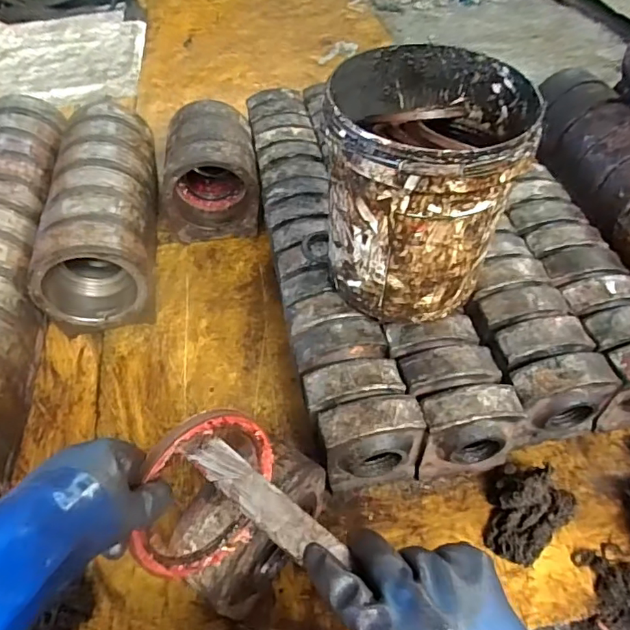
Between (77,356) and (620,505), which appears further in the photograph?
(77,356)

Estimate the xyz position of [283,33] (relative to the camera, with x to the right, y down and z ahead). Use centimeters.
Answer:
(-12.7, -112.2, 203.6)

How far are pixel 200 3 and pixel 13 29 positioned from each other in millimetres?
776

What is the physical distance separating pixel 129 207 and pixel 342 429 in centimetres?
66.5

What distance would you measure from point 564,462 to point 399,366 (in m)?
0.364

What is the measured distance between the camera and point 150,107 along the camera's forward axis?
1.662 metres

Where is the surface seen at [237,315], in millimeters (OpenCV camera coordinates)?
(-172, 1, 1140)

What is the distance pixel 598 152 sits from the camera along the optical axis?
117.3 centimetres

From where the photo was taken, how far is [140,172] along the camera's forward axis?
118.6 centimetres

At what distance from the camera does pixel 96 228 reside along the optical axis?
39.00 inches

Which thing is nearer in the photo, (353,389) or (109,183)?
(353,389)

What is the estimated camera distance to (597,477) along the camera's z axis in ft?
2.952

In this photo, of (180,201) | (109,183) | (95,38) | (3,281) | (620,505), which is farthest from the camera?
(95,38)

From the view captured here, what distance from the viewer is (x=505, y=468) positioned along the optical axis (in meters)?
0.888

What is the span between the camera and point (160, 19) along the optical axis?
2.139 meters

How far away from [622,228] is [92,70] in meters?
1.767

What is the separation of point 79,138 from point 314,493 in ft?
3.171

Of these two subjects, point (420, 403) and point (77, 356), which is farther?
point (77, 356)

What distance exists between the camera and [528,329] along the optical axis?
0.872 metres

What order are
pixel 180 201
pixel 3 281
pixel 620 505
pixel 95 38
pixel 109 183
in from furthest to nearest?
pixel 95 38, pixel 180 201, pixel 109 183, pixel 3 281, pixel 620 505

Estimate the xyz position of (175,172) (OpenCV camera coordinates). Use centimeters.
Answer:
(-30.9, -31.5, 113.4)

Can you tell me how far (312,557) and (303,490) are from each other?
1.157ft

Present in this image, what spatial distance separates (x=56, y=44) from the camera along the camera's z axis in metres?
1.986
